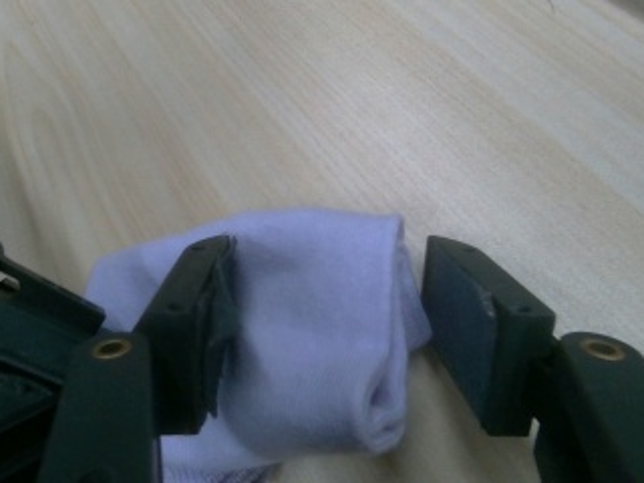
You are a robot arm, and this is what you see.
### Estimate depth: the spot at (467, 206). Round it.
12 centimetres.

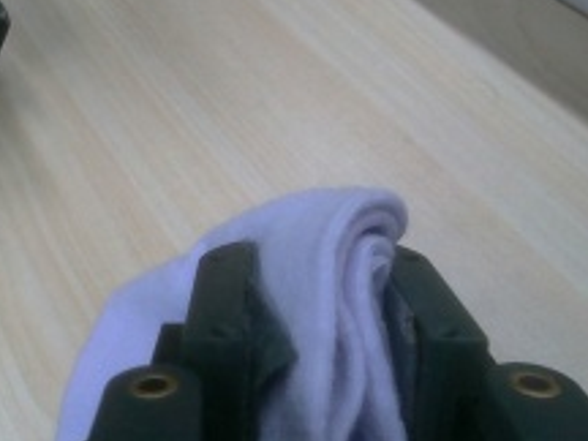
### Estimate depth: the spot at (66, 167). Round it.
21 centimetres.

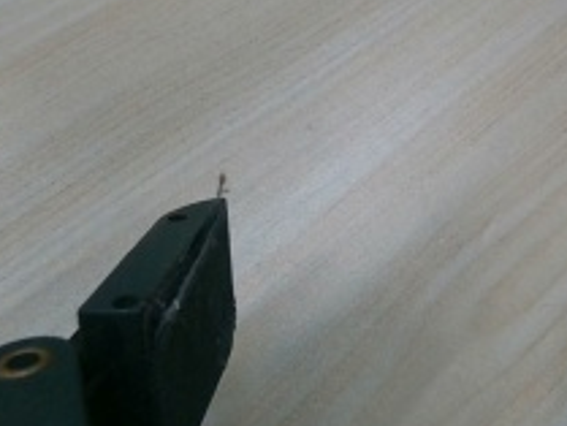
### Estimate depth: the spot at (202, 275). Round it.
8 centimetres.

